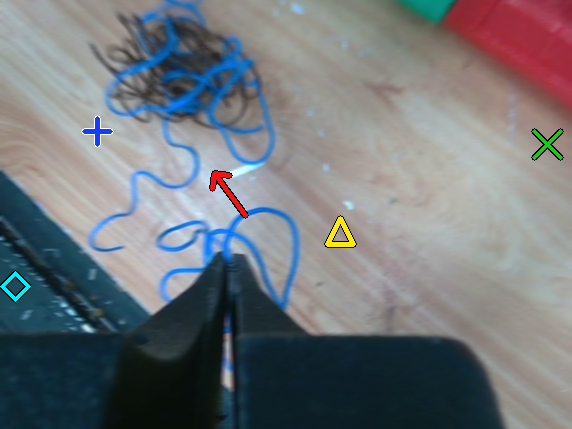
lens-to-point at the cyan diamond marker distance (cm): 28.2
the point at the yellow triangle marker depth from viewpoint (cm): 25.4
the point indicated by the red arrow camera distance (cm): 26.4
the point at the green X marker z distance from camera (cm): 24.0
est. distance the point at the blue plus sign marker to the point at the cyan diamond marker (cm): 12.7
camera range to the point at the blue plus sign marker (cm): 27.4
